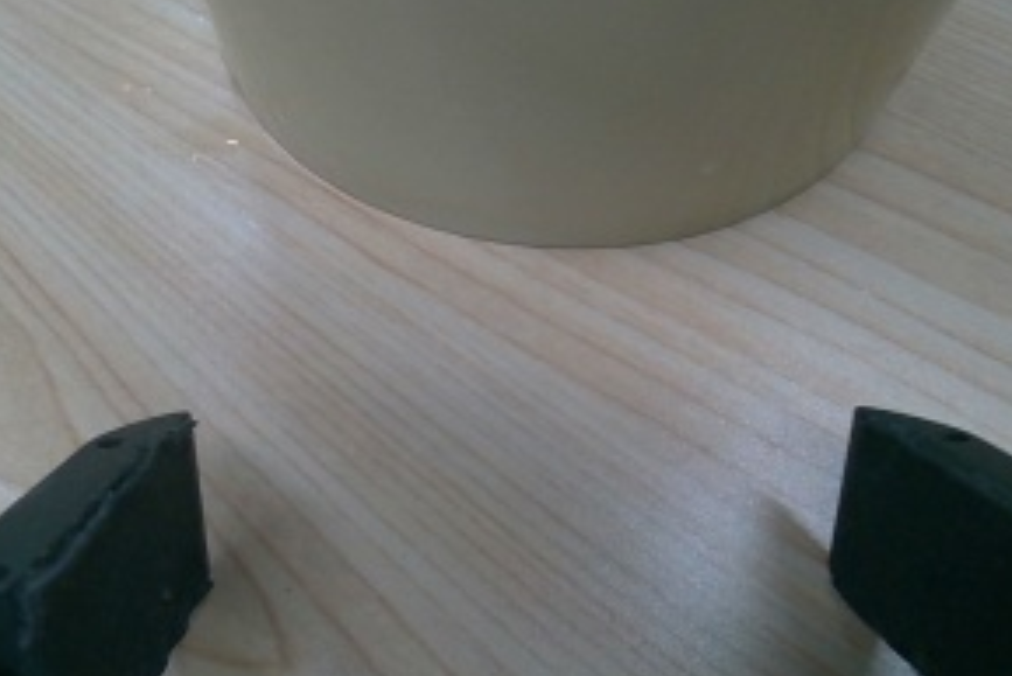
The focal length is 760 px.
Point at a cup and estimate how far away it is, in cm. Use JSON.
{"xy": [537, 106], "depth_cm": 10.0}
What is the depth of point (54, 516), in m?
0.07
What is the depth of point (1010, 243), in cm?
12.7
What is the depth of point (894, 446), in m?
0.08
